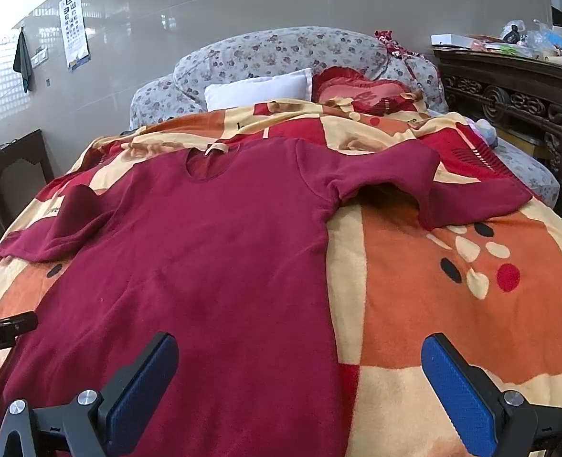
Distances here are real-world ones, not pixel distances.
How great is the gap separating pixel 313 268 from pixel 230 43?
1.16 metres

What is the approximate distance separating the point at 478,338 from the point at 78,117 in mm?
2030

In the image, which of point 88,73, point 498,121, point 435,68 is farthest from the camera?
point 88,73

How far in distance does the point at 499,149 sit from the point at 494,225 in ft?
1.75

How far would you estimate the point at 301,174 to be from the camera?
39.7 cm

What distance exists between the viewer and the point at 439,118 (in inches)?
25.36

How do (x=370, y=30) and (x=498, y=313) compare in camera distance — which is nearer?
(x=498, y=313)

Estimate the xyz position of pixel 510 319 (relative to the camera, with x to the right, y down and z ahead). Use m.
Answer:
(0.216, 0.083, 0.204)

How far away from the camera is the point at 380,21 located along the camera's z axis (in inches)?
45.80

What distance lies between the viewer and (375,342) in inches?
7.88

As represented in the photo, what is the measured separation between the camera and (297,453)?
0.432ft

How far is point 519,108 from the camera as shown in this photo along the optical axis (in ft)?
2.40

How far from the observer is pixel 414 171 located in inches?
12.24

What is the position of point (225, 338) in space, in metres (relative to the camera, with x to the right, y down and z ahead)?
(-0.044, 0.084, 0.214)

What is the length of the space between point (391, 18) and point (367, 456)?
1.68 metres

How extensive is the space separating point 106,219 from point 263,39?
981 millimetres

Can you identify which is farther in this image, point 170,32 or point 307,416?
point 170,32

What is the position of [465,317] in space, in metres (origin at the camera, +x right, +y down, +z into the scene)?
(0.154, 0.073, 0.202)

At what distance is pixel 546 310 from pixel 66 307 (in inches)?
20.55

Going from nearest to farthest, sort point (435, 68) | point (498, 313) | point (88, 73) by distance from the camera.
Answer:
point (498, 313), point (435, 68), point (88, 73)

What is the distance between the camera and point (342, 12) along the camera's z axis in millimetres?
1153

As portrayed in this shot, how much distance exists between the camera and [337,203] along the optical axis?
34.4 centimetres

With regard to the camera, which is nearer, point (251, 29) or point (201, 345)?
point (201, 345)
